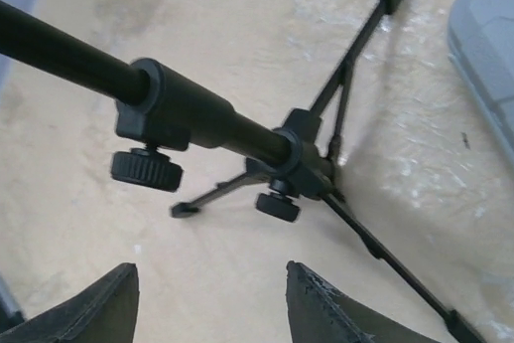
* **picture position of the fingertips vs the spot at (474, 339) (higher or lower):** higher
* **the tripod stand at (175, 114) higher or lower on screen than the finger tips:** higher
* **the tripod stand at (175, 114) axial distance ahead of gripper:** 1 inch
